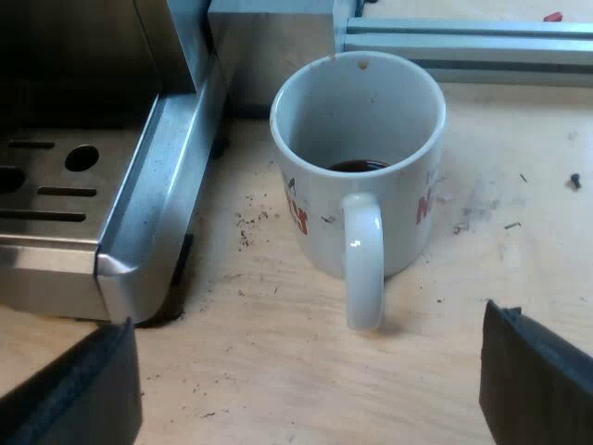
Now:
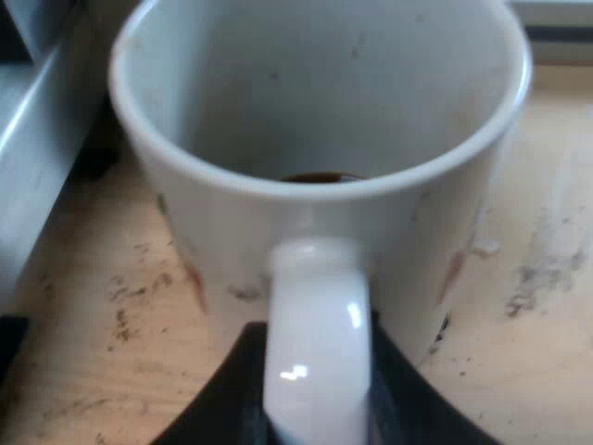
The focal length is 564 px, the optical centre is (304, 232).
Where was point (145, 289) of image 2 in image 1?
[254, 220]
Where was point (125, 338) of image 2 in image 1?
[247, 245]
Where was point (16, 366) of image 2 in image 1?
[190, 259]
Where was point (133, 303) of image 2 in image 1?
[249, 227]
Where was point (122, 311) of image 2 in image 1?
[243, 231]
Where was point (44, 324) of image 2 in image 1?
[201, 238]
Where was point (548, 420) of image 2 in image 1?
[468, 283]
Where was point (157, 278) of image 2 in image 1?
[260, 214]
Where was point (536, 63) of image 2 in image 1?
[487, 83]
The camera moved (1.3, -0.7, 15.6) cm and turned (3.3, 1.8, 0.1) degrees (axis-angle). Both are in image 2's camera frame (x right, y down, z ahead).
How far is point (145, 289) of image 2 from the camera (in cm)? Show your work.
Match in image 1: (254, 220)
Lens distortion: small
With the camera's turn undone = (254, 220) rotated by (-3.3, -1.8, -0.1) degrees = (236, 253)
Shift in x = 236 − 145 = 91 px
Pixels from centre = 236 − 304 = -68 px
Depth = (focal length × move right − pixels from centre × move ahead) ÷ shift = (564 × 1.3 − (-68) × 15.6) ÷ 91 = (733.2 − (-1060.8)) ÷ 91 = 1794 ÷ 91 = 19.7 cm
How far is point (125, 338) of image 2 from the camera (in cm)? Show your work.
Match in image 1: (247, 245)
Lens distortion: small
With the camera's turn undone = (247, 245) rotated by (-3.3, -1.8, -0.1) degrees = (229, 278)
Shift in x = 229 − 125 = 104 px
Pixels from centre = 229 − 304 = -75 px
Depth = (focal length × move right − pixels from centre × move ahead) ÷ shift = (564 × 1.3 − (-75) × 15.6) ÷ 104 = (733.2 − (-1170)) ÷ 104 = 1903.2 ÷ 104 = 18.3 cm
